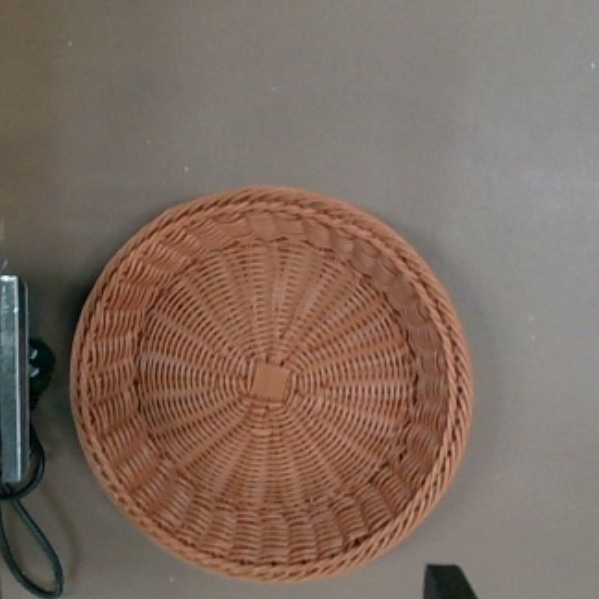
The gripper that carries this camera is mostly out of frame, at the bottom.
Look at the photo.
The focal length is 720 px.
need to line the fingers up with the basket at (270, 381), which way, left or right?
right
Depth estimate for the basket at (270, 381), please. Report lengths in inches.
approx. 21.7 in
